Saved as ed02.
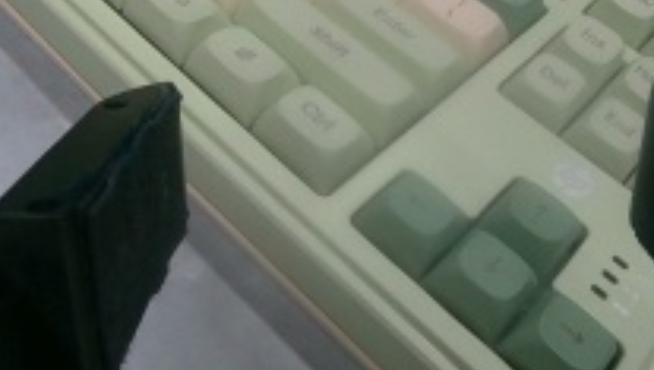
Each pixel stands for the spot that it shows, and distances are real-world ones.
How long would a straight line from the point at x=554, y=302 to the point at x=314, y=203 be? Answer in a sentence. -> It comes to 52 millimetres.
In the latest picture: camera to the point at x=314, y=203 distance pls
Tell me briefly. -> About 146 millimetres.
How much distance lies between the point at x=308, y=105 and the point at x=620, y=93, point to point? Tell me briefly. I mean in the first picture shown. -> About 82 millimetres apart.
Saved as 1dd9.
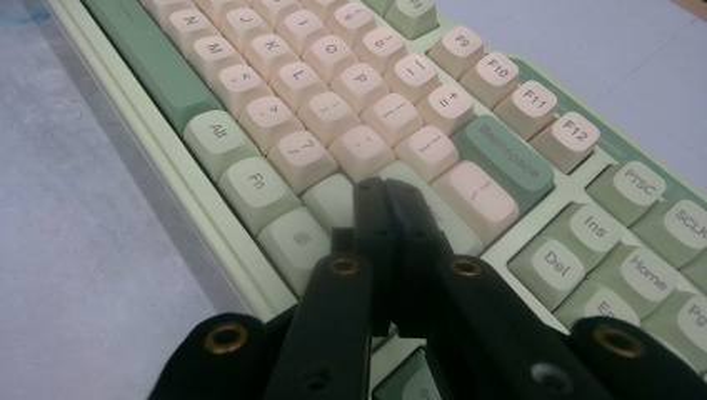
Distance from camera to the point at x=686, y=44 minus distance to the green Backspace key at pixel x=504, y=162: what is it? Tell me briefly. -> Around 129 millimetres deeper.
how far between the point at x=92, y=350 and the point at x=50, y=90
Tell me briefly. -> Close to 112 millimetres.
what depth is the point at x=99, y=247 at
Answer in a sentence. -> The point at x=99, y=247 sits about 122 millimetres away.
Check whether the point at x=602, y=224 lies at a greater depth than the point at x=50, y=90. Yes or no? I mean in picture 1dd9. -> no
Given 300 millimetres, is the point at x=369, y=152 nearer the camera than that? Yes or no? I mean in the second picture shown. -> yes
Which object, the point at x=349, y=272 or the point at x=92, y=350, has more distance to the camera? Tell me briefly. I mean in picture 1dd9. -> The point at x=92, y=350, by depth.
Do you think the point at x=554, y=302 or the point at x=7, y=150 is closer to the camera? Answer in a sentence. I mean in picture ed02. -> It looks like the point at x=554, y=302 is nearer.
